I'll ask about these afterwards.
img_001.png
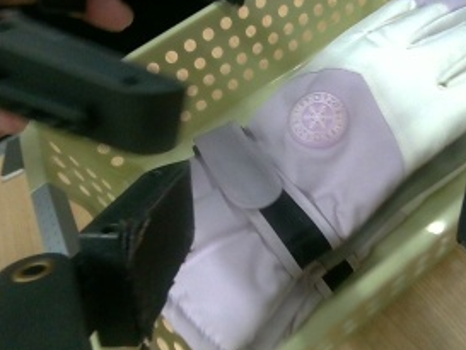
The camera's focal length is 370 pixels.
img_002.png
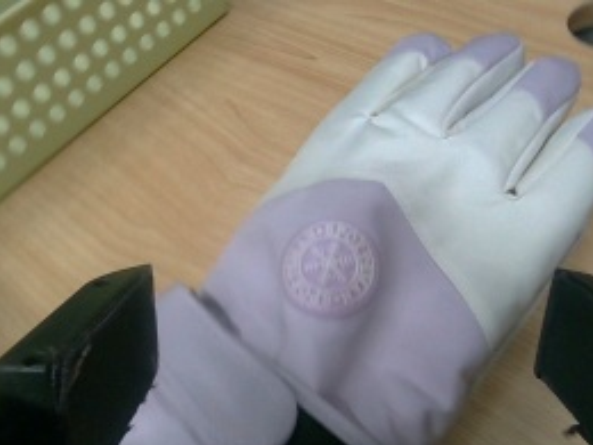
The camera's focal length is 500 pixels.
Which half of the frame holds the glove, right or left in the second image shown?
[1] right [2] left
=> 1
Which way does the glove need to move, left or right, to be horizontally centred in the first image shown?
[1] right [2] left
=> 2
